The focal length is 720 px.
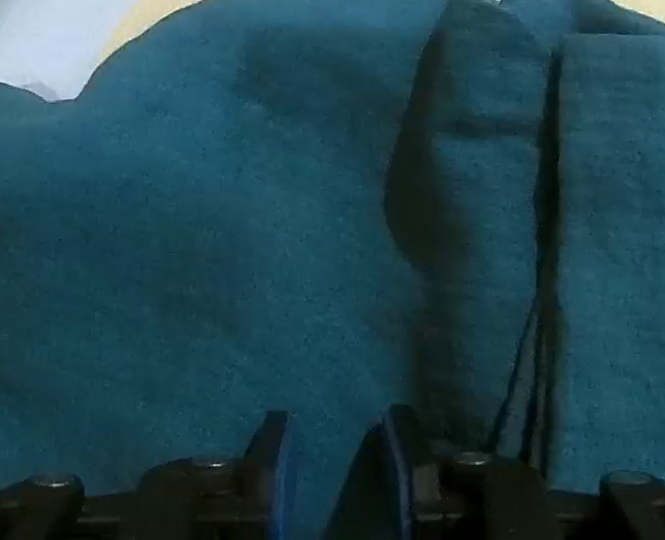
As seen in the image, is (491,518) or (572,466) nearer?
(491,518)

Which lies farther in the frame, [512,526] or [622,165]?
[622,165]

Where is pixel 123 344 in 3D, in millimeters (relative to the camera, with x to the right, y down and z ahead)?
(-44, 16, 148)

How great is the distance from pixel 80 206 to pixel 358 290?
68 millimetres

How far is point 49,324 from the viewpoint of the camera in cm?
15.4

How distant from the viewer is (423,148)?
0.149 meters

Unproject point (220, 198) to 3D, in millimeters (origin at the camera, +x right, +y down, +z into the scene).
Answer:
(-24, -16, 156)

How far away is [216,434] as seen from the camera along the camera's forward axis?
0.136 metres

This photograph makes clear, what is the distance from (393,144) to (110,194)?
0.064 metres

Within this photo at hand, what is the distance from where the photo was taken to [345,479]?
0.128m

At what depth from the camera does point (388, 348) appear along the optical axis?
0.449 ft

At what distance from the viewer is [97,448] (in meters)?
0.141

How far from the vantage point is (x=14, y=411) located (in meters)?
0.149

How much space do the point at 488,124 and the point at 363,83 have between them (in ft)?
0.101

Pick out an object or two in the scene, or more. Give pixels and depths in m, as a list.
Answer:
- fold ridge (485, 170): 0.142 m
- pants (133, 258): 0.154 m

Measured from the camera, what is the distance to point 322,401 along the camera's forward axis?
13.5cm
